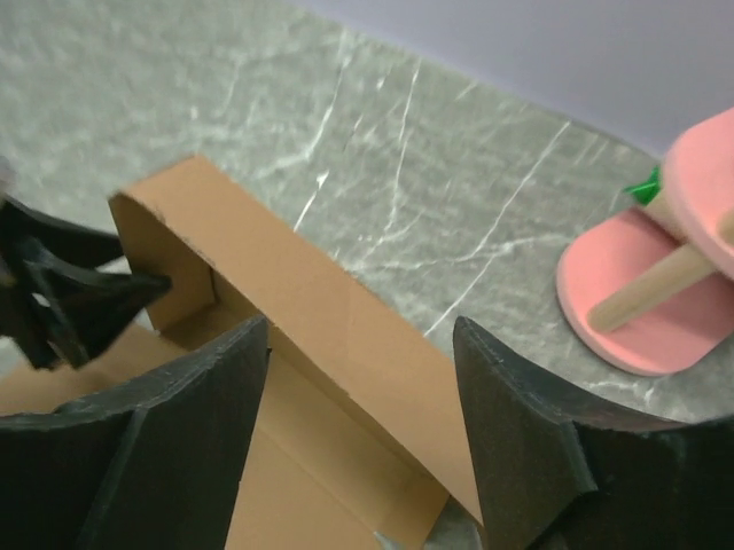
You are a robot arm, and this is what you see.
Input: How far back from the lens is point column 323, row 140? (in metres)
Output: It's roughly 0.562 m from the lens.
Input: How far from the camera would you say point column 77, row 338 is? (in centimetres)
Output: It's about 28.0 cm away.
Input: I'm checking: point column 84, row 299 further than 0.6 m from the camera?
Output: no
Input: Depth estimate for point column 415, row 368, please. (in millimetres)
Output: The camera is 251 mm from point column 415, row 368.
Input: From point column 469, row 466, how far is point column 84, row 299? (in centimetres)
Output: roughly 24.7 cm
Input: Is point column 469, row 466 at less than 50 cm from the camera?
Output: yes
